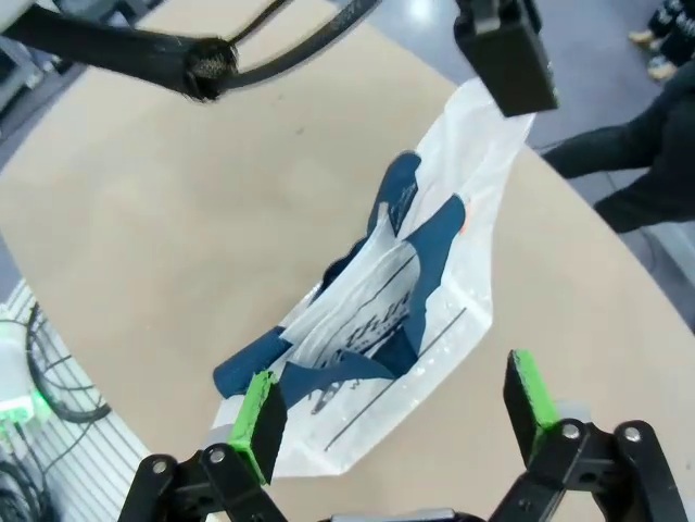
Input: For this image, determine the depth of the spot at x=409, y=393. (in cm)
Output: Maybe 40.0 cm.
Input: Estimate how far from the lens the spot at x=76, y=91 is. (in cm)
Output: 51.6 cm from the camera.
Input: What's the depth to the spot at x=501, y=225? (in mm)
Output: The depth is 432 mm.
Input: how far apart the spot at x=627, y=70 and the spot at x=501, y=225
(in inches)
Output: Best guess: 80.7 in.
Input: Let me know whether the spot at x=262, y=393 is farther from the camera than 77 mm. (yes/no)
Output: Yes.
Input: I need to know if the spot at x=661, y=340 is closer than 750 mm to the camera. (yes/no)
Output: Yes.
